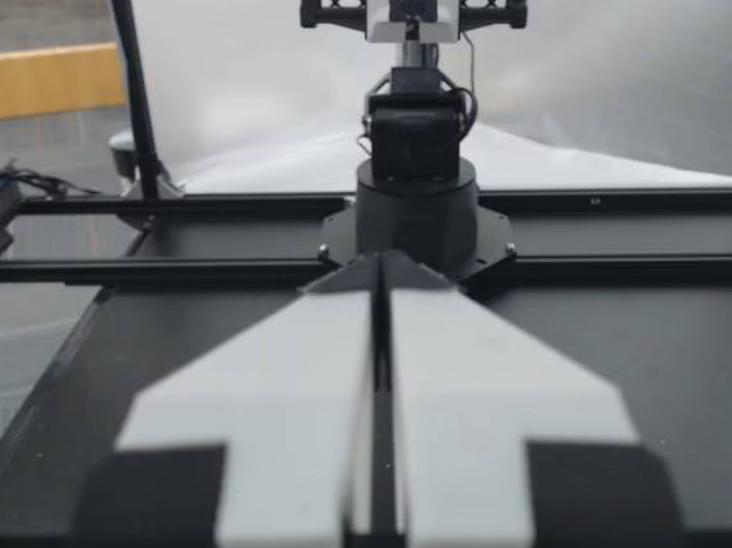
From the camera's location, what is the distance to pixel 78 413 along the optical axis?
2.025 ft

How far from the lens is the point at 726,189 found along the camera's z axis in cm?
92.7

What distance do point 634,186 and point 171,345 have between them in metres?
0.621

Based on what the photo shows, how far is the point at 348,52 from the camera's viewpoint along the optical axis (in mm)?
1112

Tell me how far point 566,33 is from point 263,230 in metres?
0.523

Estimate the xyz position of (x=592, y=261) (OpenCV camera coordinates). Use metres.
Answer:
(0.218, -0.012, 0.771)

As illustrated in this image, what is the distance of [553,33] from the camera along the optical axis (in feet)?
3.635

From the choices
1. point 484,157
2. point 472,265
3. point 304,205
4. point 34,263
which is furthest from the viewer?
point 484,157

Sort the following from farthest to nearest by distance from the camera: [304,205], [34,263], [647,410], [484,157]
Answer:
[484,157], [304,205], [34,263], [647,410]

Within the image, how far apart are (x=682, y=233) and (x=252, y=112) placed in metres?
0.589

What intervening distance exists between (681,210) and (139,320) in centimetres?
60.9

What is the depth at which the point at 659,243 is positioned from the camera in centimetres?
84.2

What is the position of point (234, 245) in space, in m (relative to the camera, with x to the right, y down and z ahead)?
(-0.143, -0.031, 0.870)

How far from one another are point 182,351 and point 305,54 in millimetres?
556

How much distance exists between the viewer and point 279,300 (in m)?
0.759

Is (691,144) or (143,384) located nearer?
(143,384)

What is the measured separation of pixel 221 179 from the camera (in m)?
1.045

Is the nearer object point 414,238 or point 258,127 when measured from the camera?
point 414,238

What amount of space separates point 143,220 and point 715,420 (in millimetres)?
651

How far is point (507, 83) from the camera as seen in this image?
1.161 meters

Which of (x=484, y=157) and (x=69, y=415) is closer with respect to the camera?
(x=69, y=415)

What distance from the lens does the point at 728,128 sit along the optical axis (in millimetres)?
1079

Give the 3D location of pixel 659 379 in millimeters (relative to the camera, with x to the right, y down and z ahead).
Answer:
(233, 84, 631)
